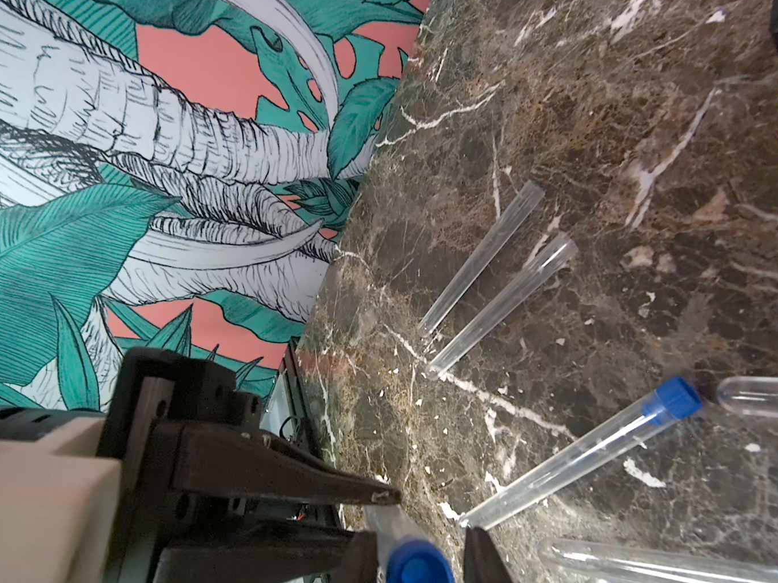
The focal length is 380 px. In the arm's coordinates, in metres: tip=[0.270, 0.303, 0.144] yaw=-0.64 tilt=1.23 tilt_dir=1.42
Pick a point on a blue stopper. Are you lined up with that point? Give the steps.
Blue stopper: at (417, 571)
Where the gripper would land, going straight down: (416, 546)
Error right in the image ≈ -0.006 m
Error up in the image ≈ -0.005 m
Image right, in the arm's axes = (cos(yaw), sin(yaw)) = (cos(-0.64), sin(-0.64)) = (0.802, -0.597)
Image up, in the arm's axes = (-sin(yaw), cos(yaw)) = (0.597, 0.802)
Move = error right × image right + error up × image up = -0.006 × (0.802, -0.597) + (-0.005) × (0.597, 0.802) = (-0.008, 0.000) m
Target = tip + move = (0.270, 0.303) + (-0.008, 0.000) = (0.262, 0.303) m
Length of the move = √((-0.008)² + 0.000²) = 0.008 m
Lined up (within 0.02 m)? 0.008 < 0.02, so yes
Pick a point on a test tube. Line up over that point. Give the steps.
Test tube: at (672, 402)
Where the gripper would land, going straight down: (416, 546)
Error right in the image ≈ 0.026 m
Error up in the image ≈ 0.053 m
Image right, in the arm's axes = (cos(yaw), sin(yaw)) = (cos(-0.64), sin(-0.64)) = (0.802, -0.597)
Image up, in the arm's axes = (-sin(yaw), cos(yaw)) = (0.597, 0.802)
Move = error right × image right + error up × image up = 0.026 × (0.802, -0.597) + 0.053 × (0.597, 0.802) = (0.052, 0.027) m
Target = tip + move = (0.270, 0.303) + (0.052, 0.027) = (0.322, 0.330) m
Length of the move = √(0.052² + 0.027²) = 0.059 m
Lined up before the move (within 0.02 m)? 0.059 ≥ 0.02, so no
